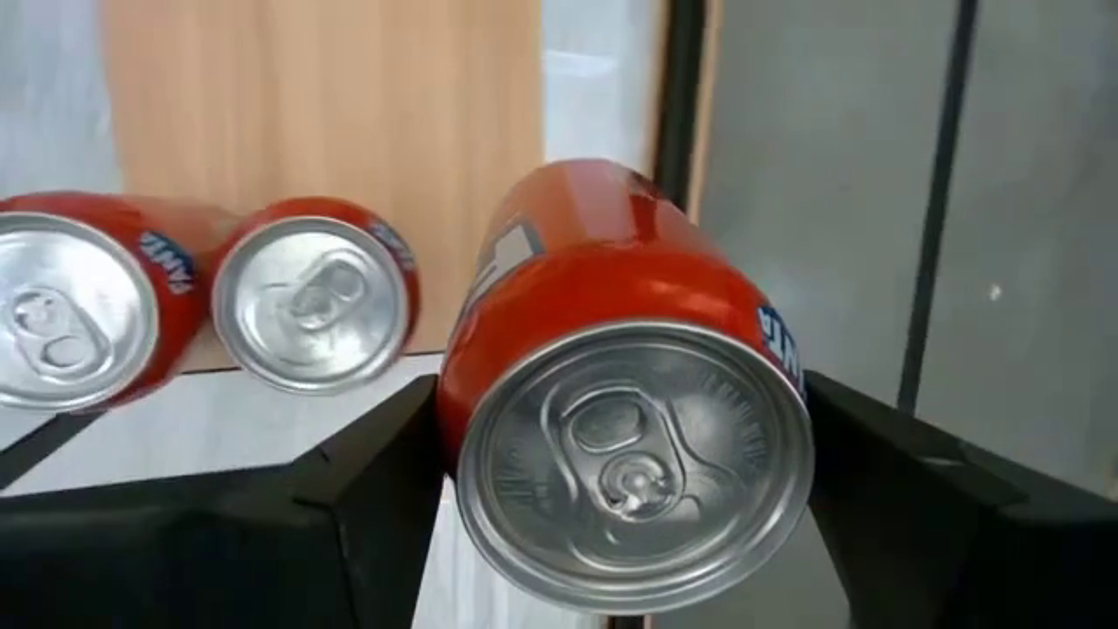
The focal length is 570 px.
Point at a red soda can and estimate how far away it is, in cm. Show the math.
Location: (622, 411)
Edges: (441, 422), (793, 347)
Span in the image = sqrt((793 - 441)^2 + (422 - 347)^2) = 360 px
Physical span ≈ 5.7 cm
Depth = focal length * physical span / span in the image = 570 * 5.7 / 360 = 9.0 cm
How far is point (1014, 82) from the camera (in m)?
1.47
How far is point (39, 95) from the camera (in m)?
0.27
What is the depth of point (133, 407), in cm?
30.5
